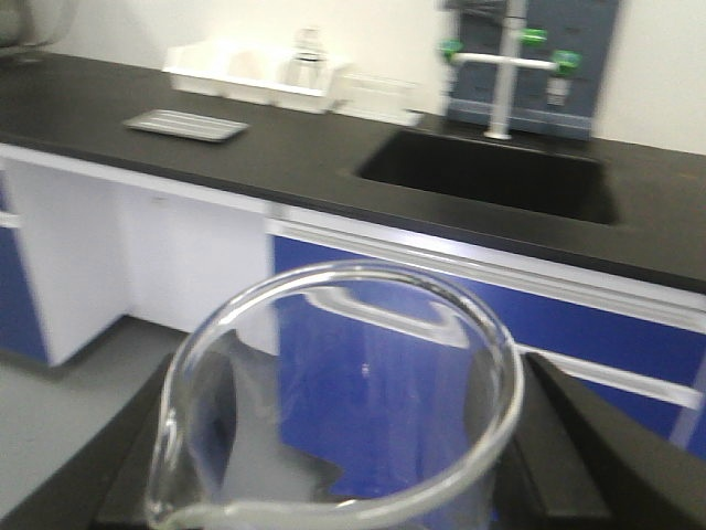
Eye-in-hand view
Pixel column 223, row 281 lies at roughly 1.66m from the camera.
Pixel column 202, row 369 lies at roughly 0.11m from the camera.
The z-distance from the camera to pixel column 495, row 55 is 1.46m.
